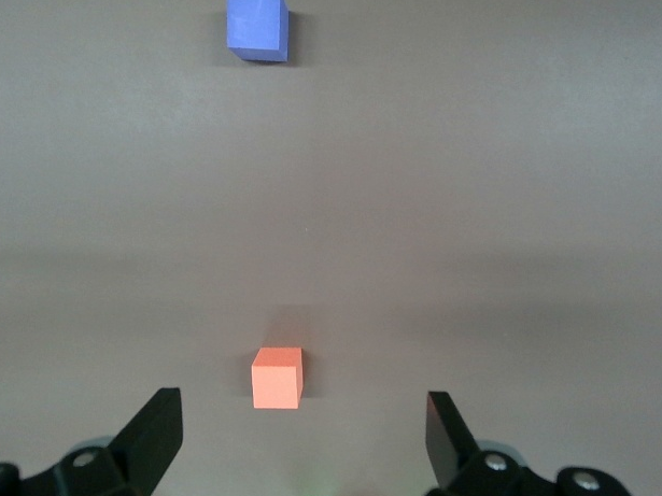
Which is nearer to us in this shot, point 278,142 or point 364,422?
point 278,142

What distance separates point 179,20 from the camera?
20.4 in

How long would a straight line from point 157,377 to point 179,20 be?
19.6 in

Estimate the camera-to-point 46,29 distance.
20.8 in

